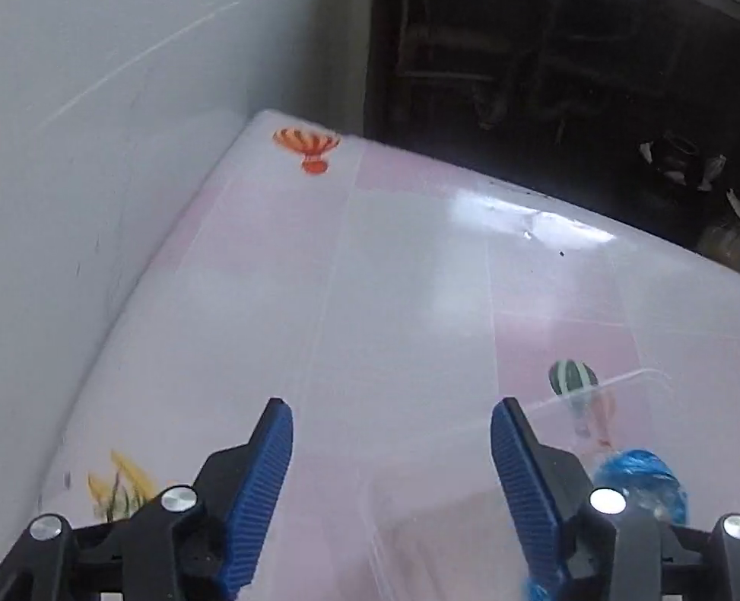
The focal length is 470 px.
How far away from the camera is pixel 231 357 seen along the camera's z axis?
0.24 m

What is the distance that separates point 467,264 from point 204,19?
30.0cm

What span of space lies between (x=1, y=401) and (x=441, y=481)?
0.23 meters

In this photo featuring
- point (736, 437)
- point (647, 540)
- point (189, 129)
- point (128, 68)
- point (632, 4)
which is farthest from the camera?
point (632, 4)

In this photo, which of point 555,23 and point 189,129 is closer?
point 189,129

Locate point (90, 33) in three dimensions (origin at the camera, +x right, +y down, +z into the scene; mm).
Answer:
(-165, -155, 203)

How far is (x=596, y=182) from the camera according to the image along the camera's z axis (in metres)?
1.17

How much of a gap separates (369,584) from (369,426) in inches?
3.08

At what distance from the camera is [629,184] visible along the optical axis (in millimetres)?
999

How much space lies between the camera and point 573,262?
0.31 meters

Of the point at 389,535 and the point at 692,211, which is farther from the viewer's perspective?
the point at 692,211

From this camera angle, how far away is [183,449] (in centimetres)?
20.5

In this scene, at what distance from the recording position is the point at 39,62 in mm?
173

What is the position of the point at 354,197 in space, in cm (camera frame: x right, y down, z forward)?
(-1.2, -7.8, 34.7)

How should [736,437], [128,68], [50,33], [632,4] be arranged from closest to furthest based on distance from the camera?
[50,33]
[736,437]
[128,68]
[632,4]

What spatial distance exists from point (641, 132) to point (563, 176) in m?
0.31

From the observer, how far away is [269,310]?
268 millimetres

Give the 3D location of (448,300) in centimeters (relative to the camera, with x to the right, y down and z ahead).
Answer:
(4.8, 0.0, 28.3)

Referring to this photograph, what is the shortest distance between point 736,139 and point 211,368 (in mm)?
1481

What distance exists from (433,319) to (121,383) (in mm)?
182

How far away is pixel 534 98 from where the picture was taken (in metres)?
1.19

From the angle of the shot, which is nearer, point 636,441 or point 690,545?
point 690,545

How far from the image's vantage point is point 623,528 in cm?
6.5
